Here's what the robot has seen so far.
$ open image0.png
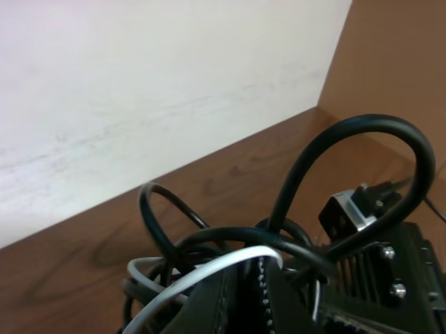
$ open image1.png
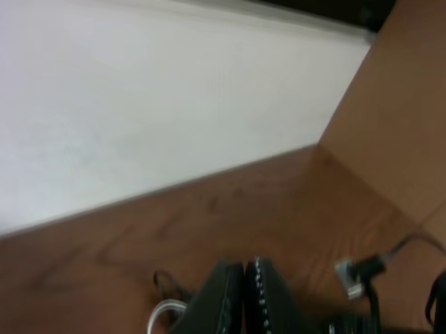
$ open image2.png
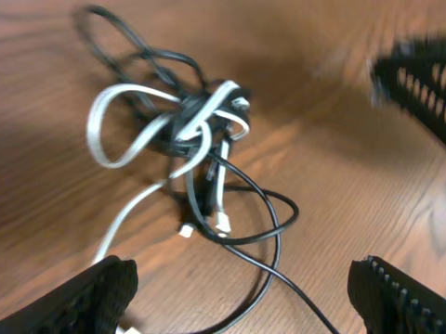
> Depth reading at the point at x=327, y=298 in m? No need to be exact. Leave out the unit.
0.27
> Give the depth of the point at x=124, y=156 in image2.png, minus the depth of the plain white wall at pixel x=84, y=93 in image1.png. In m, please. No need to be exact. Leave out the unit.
-0.17
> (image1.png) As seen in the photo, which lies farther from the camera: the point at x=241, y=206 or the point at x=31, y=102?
point at x=241, y=206
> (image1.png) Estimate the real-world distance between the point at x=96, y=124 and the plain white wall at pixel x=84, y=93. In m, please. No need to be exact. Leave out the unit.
0.05
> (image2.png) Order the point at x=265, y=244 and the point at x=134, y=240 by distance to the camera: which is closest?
point at x=134, y=240
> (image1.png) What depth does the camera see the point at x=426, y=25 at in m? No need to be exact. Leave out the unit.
0.73
